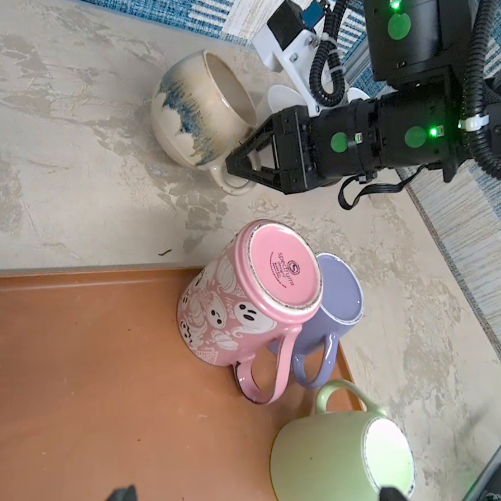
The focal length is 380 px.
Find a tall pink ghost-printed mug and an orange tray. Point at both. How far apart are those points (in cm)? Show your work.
Tall pink ghost-printed mug: at (251, 298), depth ~ 27.0 cm
Orange tray: at (68, 402), depth ~ 27.9 cm
Difference across the image ~ 15.4 cm
Depth difference = 27.9 - 27.0 = 0.9 cm
Total distance = sqrt(difference across the image**2 + depth difference**2) = sqrt(15.4**2 + 0.9**2) = 15.4 cm
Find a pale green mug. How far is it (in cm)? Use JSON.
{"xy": [340, 454], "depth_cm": 28.7}
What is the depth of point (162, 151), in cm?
44.3
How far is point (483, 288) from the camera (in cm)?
73.1
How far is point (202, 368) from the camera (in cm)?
34.8
